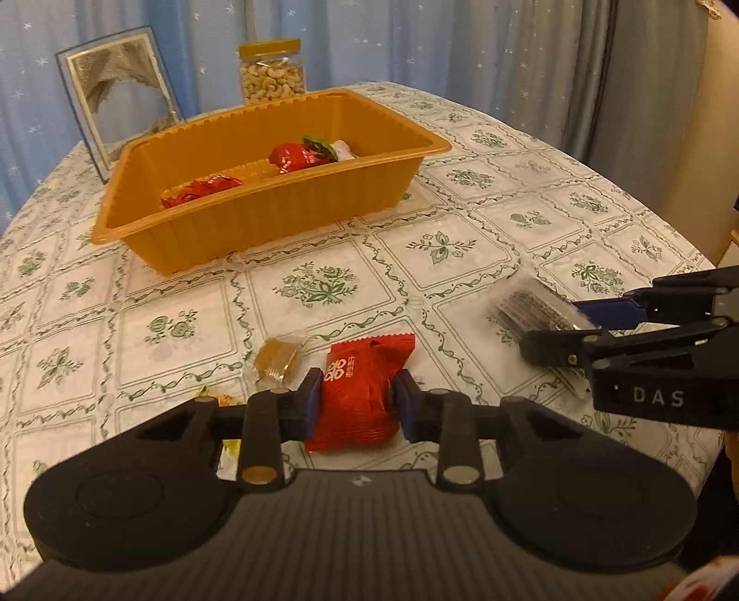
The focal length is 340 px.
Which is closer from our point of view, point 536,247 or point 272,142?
point 536,247

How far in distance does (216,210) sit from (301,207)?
6.3 centimetres

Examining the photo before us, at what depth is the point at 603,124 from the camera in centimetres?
94.8

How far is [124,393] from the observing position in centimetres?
16.4

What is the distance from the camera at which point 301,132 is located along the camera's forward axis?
375 mm

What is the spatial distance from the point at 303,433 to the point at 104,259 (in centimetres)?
28.4

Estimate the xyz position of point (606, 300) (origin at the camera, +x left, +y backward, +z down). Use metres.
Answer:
(-0.143, -0.164, 0.005)

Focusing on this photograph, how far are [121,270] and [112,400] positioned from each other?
0.132m

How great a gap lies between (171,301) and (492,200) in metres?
0.292

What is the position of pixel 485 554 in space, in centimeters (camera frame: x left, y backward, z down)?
(-1.9, -3.9, 4.0)

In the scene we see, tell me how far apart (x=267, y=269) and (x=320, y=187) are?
6.9 cm

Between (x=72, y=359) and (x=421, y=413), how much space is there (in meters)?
0.237

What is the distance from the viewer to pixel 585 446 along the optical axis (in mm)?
60

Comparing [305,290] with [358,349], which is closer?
[358,349]

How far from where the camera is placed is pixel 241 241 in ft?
0.804

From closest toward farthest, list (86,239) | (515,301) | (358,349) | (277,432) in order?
(277,432) < (358,349) < (515,301) < (86,239)

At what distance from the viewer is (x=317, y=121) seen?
37.3cm

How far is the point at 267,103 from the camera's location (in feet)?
1.120

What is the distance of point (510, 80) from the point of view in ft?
3.157

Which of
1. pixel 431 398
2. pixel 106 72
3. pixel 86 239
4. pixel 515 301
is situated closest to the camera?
pixel 431 398

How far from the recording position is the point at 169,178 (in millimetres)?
330

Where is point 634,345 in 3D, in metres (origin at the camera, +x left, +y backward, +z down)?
(-0.107, -0.102, 0.021)

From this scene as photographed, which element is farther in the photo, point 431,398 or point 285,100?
point 285,100
